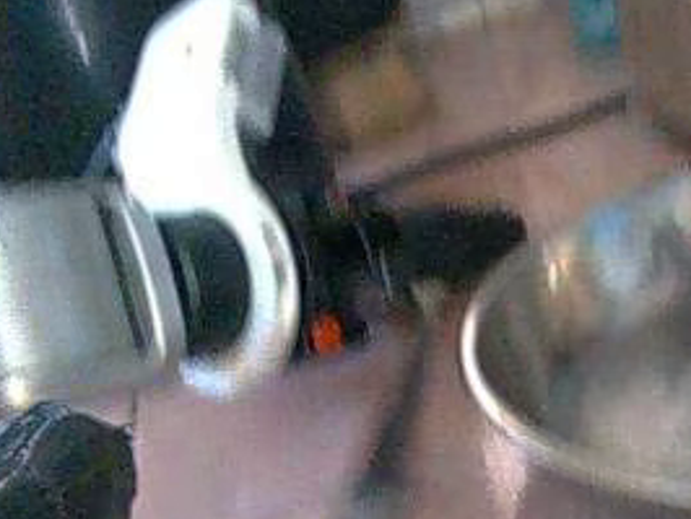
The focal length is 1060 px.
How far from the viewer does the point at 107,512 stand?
89 mm

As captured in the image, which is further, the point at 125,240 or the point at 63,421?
the point at 125,240

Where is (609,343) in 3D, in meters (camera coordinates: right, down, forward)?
(0.076, 0.024, 0.294)

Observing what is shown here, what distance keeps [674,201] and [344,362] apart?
0.394 feet

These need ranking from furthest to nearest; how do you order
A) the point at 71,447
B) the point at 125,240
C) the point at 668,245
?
the point at 668,245, the point at 125,240, the point at 71,447

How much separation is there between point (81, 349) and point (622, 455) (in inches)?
5.35

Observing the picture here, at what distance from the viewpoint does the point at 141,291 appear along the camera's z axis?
27.2cm

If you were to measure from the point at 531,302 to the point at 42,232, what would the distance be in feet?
0.433

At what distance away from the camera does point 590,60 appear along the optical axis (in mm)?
627

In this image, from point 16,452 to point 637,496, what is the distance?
0.486ft

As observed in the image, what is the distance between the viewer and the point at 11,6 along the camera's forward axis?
0.408m

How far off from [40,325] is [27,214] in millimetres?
27

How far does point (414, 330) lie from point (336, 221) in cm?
5.9

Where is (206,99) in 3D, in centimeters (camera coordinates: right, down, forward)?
(-4.0, -4.6, 31.3)

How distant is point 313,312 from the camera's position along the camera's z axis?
30.2cm

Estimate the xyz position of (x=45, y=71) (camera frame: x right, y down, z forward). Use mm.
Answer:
(-114, -71, 414)

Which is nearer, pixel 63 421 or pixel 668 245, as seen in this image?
pixel 63 421

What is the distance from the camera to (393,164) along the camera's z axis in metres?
0.549

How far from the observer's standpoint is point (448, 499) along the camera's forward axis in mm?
262

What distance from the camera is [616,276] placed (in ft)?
1.004

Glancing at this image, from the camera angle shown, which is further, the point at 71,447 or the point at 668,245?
the point at 668,245

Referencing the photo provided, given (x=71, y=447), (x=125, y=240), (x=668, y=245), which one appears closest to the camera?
(x=71, y=447)

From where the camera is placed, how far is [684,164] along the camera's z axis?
0.426m
